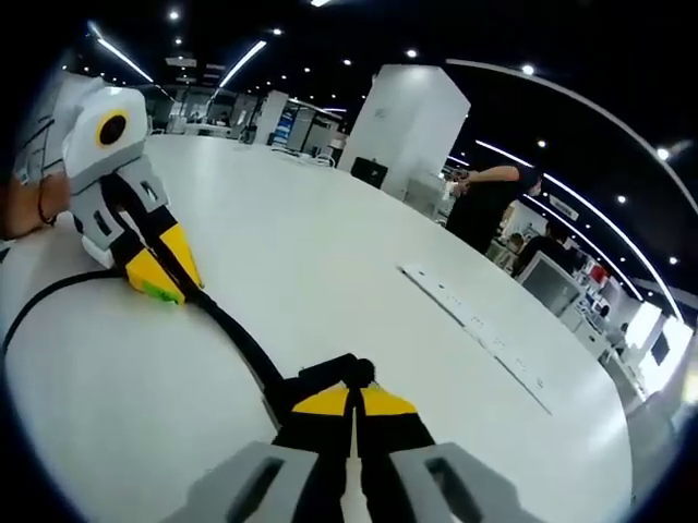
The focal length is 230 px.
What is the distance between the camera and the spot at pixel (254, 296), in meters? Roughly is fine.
Approximately 0.16 meters.

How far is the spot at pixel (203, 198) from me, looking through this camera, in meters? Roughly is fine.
Approximately 0.27 meters.

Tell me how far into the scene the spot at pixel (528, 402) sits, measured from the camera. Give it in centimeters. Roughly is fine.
Approximately 16 centimeters.

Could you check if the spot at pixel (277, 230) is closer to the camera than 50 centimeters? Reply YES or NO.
YES.

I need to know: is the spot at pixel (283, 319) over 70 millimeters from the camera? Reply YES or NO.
YES.

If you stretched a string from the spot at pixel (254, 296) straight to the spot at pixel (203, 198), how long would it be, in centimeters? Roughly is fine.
Approximately 22 centimeters.

